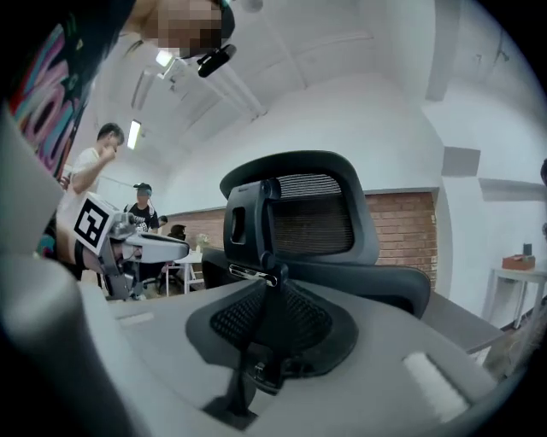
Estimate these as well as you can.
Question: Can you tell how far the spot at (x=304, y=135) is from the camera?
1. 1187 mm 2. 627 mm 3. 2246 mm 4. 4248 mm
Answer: 1. 1187 mm

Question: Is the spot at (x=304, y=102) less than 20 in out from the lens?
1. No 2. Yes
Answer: 1. No

